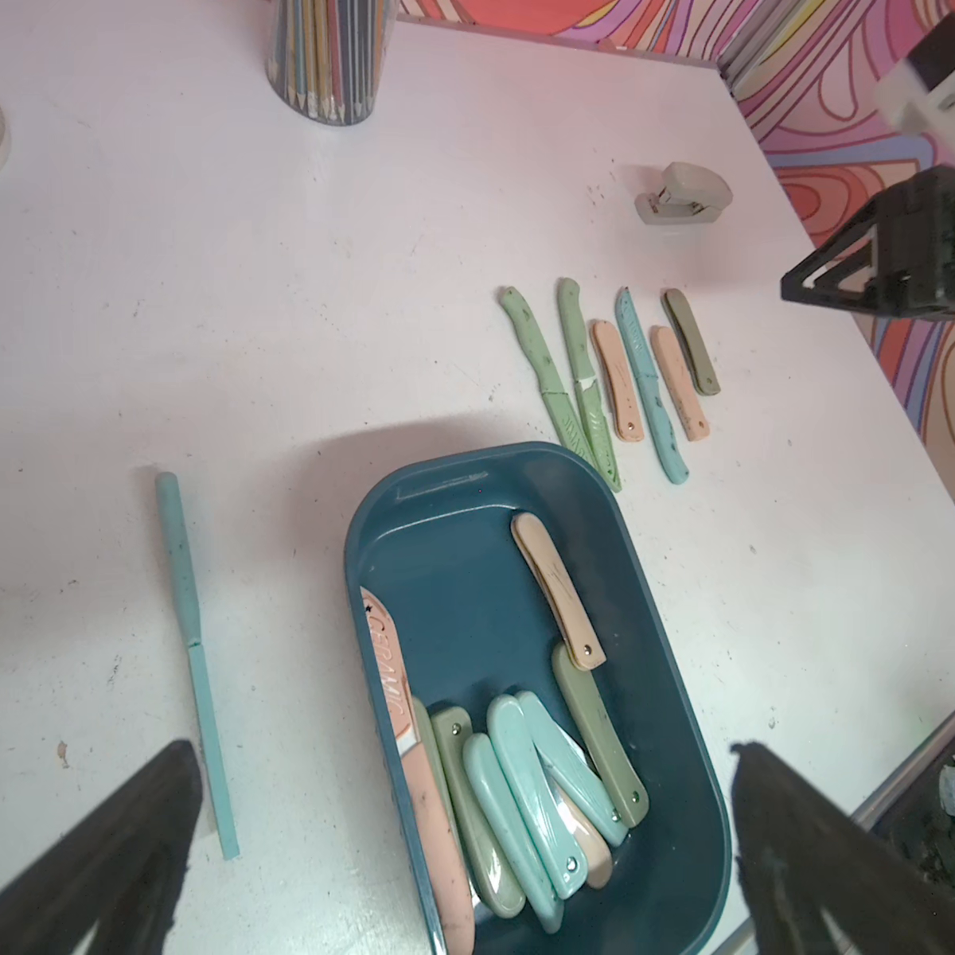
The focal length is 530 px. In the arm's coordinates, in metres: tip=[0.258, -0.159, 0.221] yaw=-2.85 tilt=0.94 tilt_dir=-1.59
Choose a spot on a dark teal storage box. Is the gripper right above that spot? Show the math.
Dark teal storage box: pixel (432, 551)
Spot straight below the gripper: (301, 737)
Offset right in the picture: about 0.066 m
Offset up in the picture: about 0.094 m
Picture right, in the arm's axes = (cos(yaw), sin(yaw)) = (cos(-2.85), sin(-2.85)) = (-0.958, -0.287)
Picture up, in the arm's axes = (-sin(yaw), cos(yaw)) = (0.287, -0.958)
Move = offset right * picture right + offset up * picture up = 0.066 * (-0.958, -0.287) + 0.094 * (0.287, -0.958) = (-0.036, -0.109) m
New position = tip + move = (0.258, -0.159) + (-0.036, -0.109) = (0.222, -0.268) m
Distance to move = sqrt((-0.036)^2 + (-0.109)^2) = 0.115 m
Lined up (within 0.02 m)? 0.115 >= 0.02, so no
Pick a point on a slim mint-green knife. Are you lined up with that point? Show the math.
Slim mint-green knife: pixel (559, 406)
Spot straight below the gripper: (301, 737)
Offset right in the picture: about 0.162 m
Offset up in the picture: about 0.205 m
Picture right, in the arm's axes = (cos(yaw), sin(yaw)) = (cos(-2.85), sin(-2.85)) = (-0.958, -0.287)
Picture up, in the arm's axes = (-sin(yaw), cos(yaw)) = (0.287, -0.958)
Move = offset right * picture right + offset up * picture up = 0.162 * (-0.958, -0.287) + 0.205 * (0.287, -0.958) = (-0.096, -0.243) m
New position = tip + move = (0.258, -0.159) + (-0.096, -0.243) = (0.162, -0.402) m
Distance to move = sqrt((-0.096)^2 + (-0.243)^2) = 0.261 m
Lined up (within 0.02 m)? 0.261 >= 0.02, so no
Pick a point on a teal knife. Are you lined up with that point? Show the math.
Teal knife: pixel (639, 356)
Spot straight below the gripper: (301, 737)
Offset right in the picture: about 0.242 m
Offset up in the picture: about 0.265 m
Picture right, in the arm's axes = (cos(yaw), sin(yaw)) = (cos(-2.85), sin(-2.85)) = (-0.958, -0.287)
Picture up, in the arm's axes = (-sin(yaw), cos(yaw)) = (0.287, -0.958)
Move = offset right * picture right + offset up * picture up = 0.242 * (-0.958, -0.287) + 0.265 * (0.287, -0.958) = (-0.156, -0.323) m
New position = tip + move = (0.258, -0.159) + (-0.156, -0.323) = (0.102, -0.482) m
Distance to move = sqrt((-0.156)^2 + (-0.323)^2) = 0.359 m
Lined up (within 0.02 m)? 0.359 >= 0.02, so no
